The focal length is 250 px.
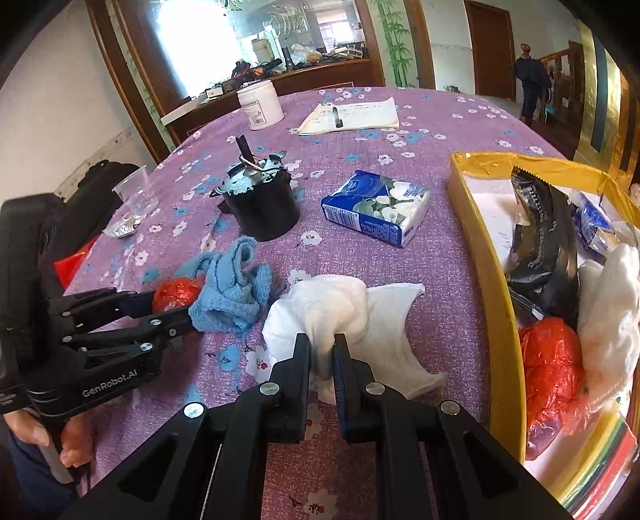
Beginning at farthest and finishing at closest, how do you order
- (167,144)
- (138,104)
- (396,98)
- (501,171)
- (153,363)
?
(167,144), (138,104), (396,98), (501,171), (153,363)

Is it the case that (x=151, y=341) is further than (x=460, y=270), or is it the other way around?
(x=460, y=270)

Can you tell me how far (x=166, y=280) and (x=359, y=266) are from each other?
0.622 feet

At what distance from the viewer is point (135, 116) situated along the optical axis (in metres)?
1.024

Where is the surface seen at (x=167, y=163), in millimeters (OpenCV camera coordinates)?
(-388, -293, 507)

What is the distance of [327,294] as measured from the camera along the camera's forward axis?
132 millimetres

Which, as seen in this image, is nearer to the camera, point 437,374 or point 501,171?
point 437,374

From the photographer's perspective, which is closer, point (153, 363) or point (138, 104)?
point (153, 363)

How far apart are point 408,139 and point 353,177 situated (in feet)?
0.531

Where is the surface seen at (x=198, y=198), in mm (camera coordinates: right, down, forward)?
(-171, -114, 317)

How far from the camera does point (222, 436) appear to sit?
61mm

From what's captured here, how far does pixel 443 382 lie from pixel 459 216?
131mm

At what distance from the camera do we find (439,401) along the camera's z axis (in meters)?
0.102

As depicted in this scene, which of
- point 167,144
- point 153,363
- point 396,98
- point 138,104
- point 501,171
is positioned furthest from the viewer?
point 167,144

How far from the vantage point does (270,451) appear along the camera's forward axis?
0.106 metres

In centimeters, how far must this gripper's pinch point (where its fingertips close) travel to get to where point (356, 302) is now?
3.1

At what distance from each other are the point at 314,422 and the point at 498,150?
37.9cm

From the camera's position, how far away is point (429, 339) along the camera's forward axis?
12.5 centimetres

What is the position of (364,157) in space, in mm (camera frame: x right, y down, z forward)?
(60, -145, 271)

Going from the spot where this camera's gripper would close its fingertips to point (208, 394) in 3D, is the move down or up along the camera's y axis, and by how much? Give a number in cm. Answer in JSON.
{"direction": "down", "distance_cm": 3.8}

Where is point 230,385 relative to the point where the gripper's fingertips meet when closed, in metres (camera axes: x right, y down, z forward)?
(-0.053, 0.030, 0.004)

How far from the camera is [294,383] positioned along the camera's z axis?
0.083m

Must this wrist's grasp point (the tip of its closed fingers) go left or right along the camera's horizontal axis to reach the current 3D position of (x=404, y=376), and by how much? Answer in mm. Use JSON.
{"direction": "right", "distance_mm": 45}

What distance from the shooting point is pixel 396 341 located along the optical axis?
0.412 feet

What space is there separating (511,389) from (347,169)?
10.12 inches

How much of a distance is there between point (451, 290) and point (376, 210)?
0.076 metres

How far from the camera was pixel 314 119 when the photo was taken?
416 millimetres
